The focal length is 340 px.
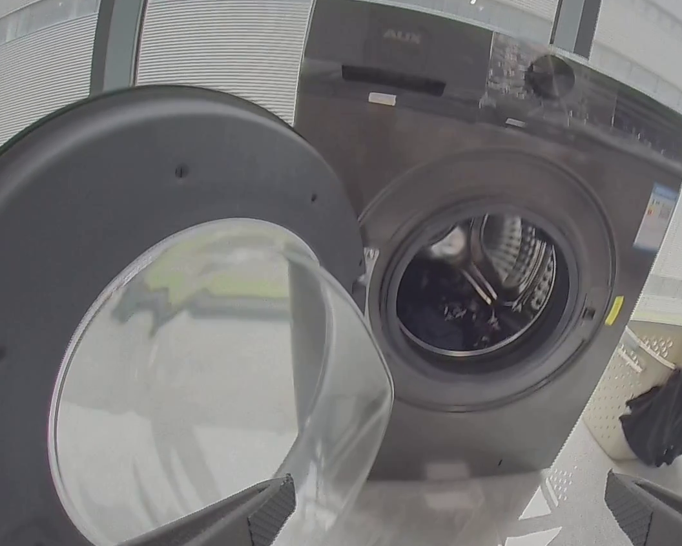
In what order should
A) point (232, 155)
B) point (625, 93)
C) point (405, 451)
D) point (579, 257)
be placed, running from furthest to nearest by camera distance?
1. point (405, 451)
2. point (579, 257)
3. point (625, 93)
4. point (232, 155)

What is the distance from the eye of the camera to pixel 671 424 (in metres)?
0.479

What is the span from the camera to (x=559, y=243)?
1.363ft

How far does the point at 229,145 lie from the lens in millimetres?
207

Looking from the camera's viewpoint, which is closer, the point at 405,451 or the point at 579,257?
the point at 579,257

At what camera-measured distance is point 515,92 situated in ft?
1.118

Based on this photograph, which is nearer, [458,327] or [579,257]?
[579,257]

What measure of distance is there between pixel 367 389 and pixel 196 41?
122.8cm

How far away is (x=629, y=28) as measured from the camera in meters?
0.806

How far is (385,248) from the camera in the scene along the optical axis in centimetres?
45.4

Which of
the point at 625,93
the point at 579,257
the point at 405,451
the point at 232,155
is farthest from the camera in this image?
the point at 405,451

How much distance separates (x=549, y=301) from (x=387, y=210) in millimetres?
332

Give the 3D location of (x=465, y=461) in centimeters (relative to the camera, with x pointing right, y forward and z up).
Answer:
(24.4, 60.5, -40.0)

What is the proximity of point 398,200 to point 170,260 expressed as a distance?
11.52 inches

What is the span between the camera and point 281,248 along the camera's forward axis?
0.267 meters

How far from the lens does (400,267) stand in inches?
17.98

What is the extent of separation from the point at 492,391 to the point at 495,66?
0.508 m

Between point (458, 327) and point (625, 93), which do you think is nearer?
point (625, 93)

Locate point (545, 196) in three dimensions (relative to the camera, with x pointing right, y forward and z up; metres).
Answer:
(0.271, 0.398, 0.112)

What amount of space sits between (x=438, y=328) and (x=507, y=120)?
0.394 meters

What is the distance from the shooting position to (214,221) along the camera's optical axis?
219 millimetres

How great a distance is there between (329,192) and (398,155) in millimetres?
136

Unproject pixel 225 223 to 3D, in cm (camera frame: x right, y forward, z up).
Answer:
(-7.7, 22.6, 3.3)
